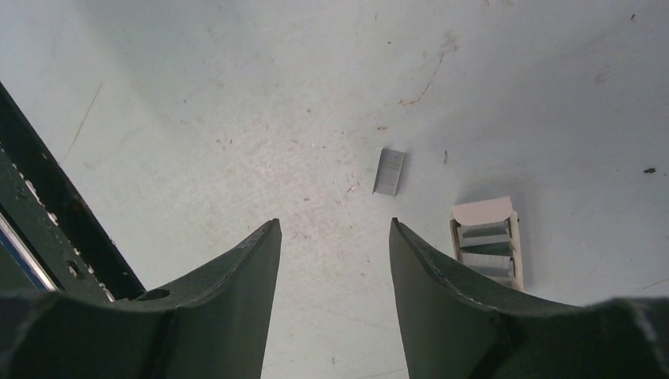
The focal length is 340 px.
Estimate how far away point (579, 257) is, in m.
0.183
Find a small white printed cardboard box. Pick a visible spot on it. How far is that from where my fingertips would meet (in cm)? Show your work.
Where the fingertips would meet: pixel (333, 228), depth: about 14.9 cm
Small white printed cardboard box: pixel (483, 221), depth: about 16.9 cm
Ahead = object depth - fingertip depth = 16.9 - 14.9 = 2.0 cm
Right of the fingertips: about 7.5 cm
Down from the fingertips: about -0.1 cm
Straight-line distance = sqrt(ahead^2 + right^2 + down^2) = sqrt(2.0^2 + 7.5^2 + (-0.1)^2) = 7.8 cm
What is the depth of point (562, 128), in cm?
16.6
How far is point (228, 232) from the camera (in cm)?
22.9
